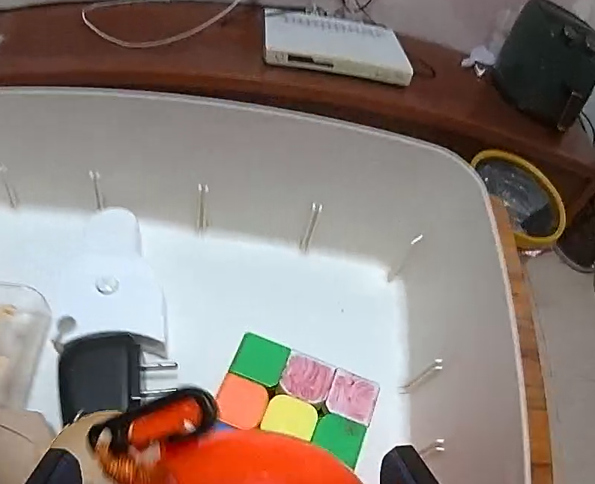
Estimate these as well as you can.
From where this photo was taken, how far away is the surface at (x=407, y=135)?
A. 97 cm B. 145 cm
A. 97 cm

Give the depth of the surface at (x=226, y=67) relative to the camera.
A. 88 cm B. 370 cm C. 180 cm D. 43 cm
A. 88 cm

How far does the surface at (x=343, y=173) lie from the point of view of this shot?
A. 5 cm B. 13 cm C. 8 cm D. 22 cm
D. 22 cm

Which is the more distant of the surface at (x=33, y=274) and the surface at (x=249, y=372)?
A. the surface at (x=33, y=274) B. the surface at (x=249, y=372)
A. the surface at (x=33, y=274)

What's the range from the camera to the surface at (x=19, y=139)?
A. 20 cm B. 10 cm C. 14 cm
A. 20 cm

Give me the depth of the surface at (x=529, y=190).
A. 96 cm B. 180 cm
A. 96 cm

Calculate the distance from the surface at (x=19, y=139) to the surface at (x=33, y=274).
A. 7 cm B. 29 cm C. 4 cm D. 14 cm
A. 7 cm

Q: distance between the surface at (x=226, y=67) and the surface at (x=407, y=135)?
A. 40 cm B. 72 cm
A. 40 cm

